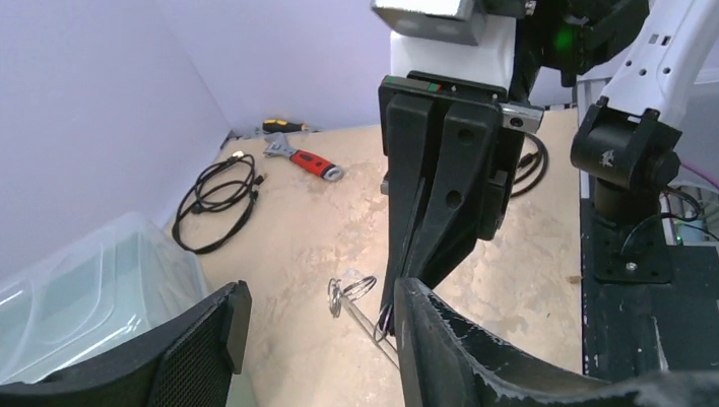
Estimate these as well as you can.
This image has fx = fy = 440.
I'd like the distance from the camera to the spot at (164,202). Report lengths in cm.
Somewhere near 86.1 cm.
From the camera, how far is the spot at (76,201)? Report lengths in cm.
70.2 cm, roughly.
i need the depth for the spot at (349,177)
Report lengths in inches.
I'd estimate 29.4 in.
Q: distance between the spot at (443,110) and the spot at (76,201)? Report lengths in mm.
Roughly 709 mm in a straight line.
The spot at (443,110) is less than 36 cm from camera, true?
yep
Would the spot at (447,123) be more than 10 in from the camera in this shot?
nope
